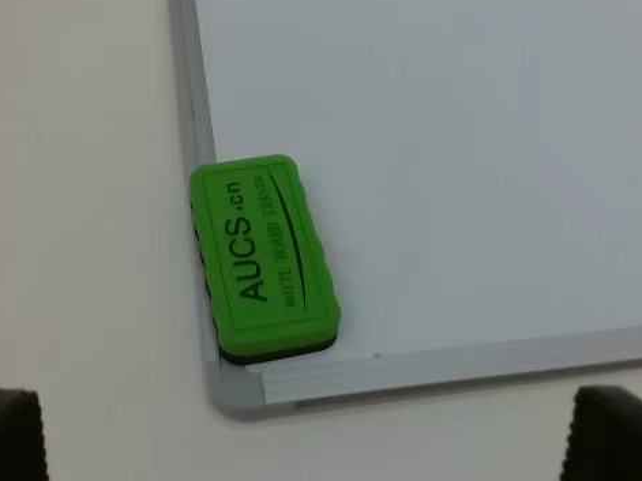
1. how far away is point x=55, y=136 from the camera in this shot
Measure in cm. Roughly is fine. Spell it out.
forty-seven centimetres
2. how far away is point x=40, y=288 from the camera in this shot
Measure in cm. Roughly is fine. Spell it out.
forty-two centimetres
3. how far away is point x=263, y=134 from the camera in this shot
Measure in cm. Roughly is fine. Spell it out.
forty-eight centimetres
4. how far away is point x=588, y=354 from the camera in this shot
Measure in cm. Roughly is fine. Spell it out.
forty-two centimetres
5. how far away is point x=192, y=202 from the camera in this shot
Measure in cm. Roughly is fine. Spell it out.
forty-three centimetres
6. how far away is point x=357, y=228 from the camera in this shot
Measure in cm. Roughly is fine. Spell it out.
forty-five centimetres
